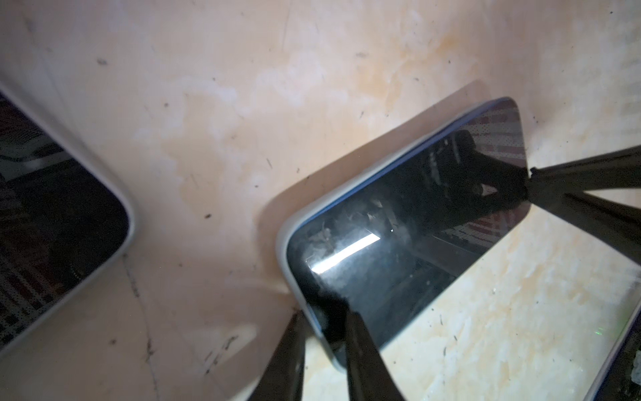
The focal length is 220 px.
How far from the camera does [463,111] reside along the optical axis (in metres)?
0.13

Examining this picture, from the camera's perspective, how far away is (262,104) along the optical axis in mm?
86

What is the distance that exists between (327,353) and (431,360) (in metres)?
0.08

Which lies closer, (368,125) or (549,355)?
(368,125)

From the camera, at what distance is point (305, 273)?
0.09 m

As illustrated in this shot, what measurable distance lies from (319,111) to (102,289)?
0.10 metres

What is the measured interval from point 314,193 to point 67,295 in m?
0.08

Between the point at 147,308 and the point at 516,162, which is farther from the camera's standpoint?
the point at 516,162

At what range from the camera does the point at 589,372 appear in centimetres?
24.1

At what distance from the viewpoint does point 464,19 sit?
0.13m

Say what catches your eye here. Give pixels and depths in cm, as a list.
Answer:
- pale blue-grey phone case (294, 222): 8.5 cm

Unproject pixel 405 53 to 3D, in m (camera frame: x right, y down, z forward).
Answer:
(0.040, -0.067, 0.112)

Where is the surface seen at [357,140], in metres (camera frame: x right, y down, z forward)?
(0.015, -0.025, 0.104)

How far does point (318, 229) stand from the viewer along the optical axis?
87 millimetres

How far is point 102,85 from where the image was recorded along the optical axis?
6.7cm

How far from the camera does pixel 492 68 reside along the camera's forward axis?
14.0cm

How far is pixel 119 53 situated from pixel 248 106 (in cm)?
3.9
